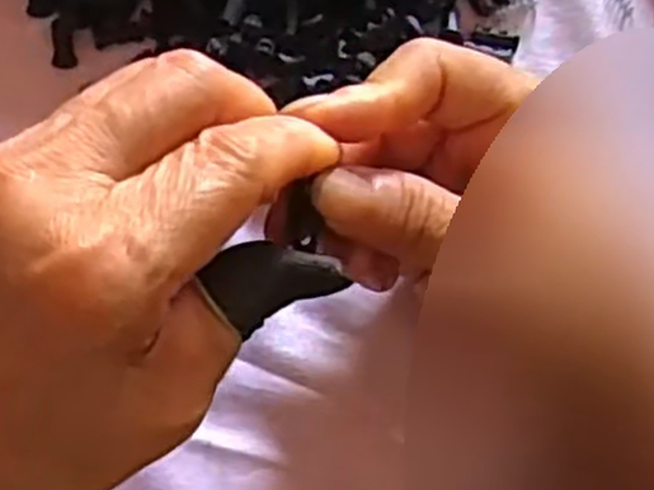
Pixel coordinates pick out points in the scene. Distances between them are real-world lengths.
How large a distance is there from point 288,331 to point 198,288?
0.087 meters

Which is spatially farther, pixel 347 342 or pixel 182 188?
pixel 347 342

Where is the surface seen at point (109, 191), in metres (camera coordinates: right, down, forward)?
(-0.046, -0.012, 0.200)

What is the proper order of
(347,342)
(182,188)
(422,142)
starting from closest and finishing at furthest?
(182,188), (422,142), (347,342)

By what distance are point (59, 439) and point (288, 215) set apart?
81mm

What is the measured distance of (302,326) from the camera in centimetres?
31.3

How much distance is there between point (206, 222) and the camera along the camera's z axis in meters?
0.203

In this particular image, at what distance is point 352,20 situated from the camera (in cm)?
31.6

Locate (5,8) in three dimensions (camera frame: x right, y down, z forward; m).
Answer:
(-0.111, -0.082, 0.326)

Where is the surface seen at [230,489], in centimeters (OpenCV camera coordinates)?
(-3.1, 8.0, 30.7)

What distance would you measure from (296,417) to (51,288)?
141 mm

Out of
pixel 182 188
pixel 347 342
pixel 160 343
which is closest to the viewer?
pixel 182 188

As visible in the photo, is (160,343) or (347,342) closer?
(160,343)

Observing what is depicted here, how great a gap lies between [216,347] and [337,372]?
0.295 ft

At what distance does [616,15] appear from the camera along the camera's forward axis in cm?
32.9

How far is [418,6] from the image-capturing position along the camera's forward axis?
31.9cm

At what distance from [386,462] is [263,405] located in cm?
4.6

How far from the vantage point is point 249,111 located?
22.7 centimetres

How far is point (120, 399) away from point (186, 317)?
2.7cm

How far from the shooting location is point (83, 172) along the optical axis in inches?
7.93

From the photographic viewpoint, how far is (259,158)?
0.214 meters

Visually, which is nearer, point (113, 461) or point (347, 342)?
point (113, 461)

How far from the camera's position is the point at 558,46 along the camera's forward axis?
1.077 feet
